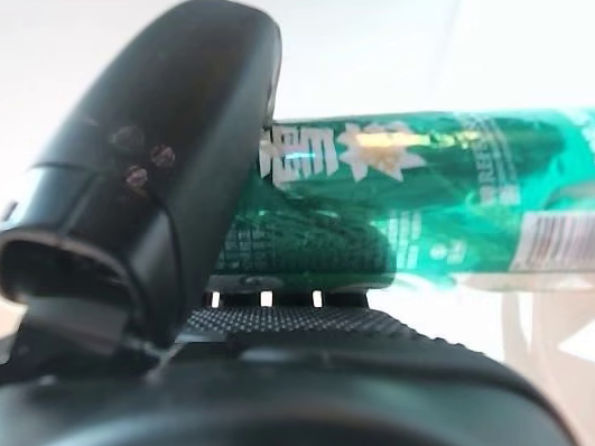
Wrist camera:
<question>The surface at column 374, row 182: more than 20 cm from the lens or not? (Y/N)</question>
<answer>N</answer>
<question>In this picture, how far from the camera is the surface at column 359, row 195 in cm? Digits only.</question>
<answer>8.4</answer>
<question>For my depth test, please say which of the surface at column 123, row 196 and the surface at column 387, row 213 is the farther object.</question>
<answer>surface at column 387, row 213</answer>
<question>Depth estimate for the surface at column 520, row 178, please. Use cm. Digits only.</question>
<answer>9.2</answer>
<question>What distance is the surface at column 354, row 211 from the camera at in cm? Digits only.</question>
<answer>8.5</answer>
